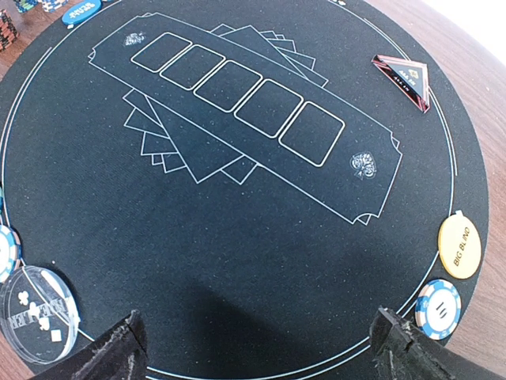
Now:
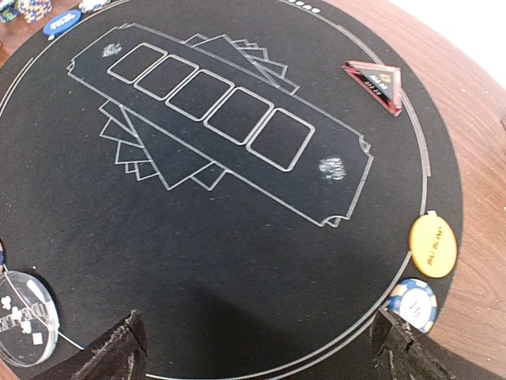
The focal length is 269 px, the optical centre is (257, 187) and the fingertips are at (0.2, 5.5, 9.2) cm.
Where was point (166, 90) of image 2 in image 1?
[193, 80]
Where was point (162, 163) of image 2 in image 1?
[190, 155]
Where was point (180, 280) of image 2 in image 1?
[209, 277]
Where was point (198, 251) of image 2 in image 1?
[228, 247]
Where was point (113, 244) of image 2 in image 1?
[138, 239]
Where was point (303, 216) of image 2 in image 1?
[334, 213]
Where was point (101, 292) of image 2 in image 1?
[125, 289]
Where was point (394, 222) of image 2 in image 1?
[423, 221]
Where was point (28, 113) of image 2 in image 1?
[47, 103]
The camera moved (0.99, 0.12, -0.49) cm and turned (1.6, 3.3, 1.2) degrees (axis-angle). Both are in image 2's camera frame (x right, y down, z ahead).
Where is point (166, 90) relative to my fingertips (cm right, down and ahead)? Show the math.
In image 1: (193, 80)
Lens distortion: too large to triangulate
Depth ≈ 19.0 cm
Right of the camera ≈ -7.0 cm
Down from the camera ≈ -7.5 cm
Offset = (right, down, depth) − fingertips = (-7.0, -7.5, 19.0) − (0.2, 5.5, 9.2) = (-7.2, -13.0, 9.8) cm
Is that point where the fingertips would close? no
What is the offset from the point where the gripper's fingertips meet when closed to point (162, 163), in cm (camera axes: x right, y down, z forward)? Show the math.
In image 1: (190, 155)
Lens distortion: too large to triangulate
Depth ≈ 16.6 cm
Right of the camera ≈ -6.1 cm
Down from the camera ≈ -1.6 cm
Offset = (right, down, depth) − fingertips = (-6.1, -1.6, 16.6) − (0.2, 5.5, 9.2) = (-6.3, -7.1, 7.4) cm
Is that point where the fingertips would close? no
